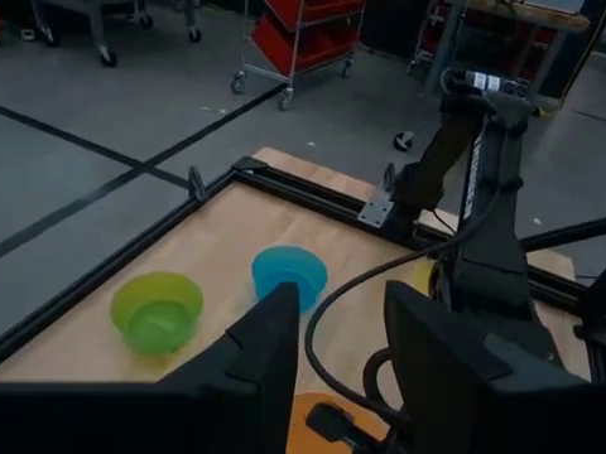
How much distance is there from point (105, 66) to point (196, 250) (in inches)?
122.07

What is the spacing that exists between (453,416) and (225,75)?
3.681m

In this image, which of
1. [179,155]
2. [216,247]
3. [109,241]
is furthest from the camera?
[179,155]

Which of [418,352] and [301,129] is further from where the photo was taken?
[301,129]

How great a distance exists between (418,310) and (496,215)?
32.4 cm

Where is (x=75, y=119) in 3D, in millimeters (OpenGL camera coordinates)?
(-1377, 652, -2477)

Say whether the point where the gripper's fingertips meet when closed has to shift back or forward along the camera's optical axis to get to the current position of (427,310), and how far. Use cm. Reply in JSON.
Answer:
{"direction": "back", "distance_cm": 2.3}

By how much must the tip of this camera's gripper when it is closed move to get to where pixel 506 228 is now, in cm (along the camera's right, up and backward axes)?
(17.2, 1.8, -25.4)

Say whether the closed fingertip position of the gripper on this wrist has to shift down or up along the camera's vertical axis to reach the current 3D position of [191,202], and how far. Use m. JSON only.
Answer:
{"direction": "up", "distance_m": 0.067}

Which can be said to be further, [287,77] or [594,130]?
[594,130]

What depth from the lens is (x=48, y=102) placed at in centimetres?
259.0

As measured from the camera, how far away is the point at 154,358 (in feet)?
1.763

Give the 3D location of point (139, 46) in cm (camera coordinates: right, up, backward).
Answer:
(-146.0, 161.8, -366.0)

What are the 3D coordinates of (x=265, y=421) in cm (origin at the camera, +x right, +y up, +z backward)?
(-0.6, -3.0, -6.2)

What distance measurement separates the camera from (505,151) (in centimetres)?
39.5

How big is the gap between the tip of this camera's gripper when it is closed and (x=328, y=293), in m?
0.578

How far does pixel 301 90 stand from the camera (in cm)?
352.0

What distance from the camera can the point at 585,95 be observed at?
174.44 inches

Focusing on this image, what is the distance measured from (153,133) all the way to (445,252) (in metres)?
2.445

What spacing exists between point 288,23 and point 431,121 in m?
1.410

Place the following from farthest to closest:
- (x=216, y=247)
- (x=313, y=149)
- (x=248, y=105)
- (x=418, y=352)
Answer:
(x=248, y=105), (x=313, y=149), (x=216, y=247), (x=418, y=352)

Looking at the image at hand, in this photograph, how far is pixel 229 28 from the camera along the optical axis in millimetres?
4512

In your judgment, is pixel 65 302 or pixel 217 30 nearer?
pixel 65 302

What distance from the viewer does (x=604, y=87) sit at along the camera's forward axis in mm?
4754

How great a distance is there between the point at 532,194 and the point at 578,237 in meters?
2.278

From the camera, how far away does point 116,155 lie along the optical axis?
2.256 metres

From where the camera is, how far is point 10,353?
1.665ft
